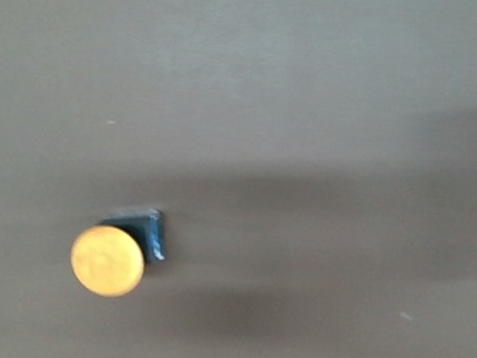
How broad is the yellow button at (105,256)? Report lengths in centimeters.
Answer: That'd be about 4.0 cm.
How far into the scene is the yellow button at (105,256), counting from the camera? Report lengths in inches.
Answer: 11.8 in or so.
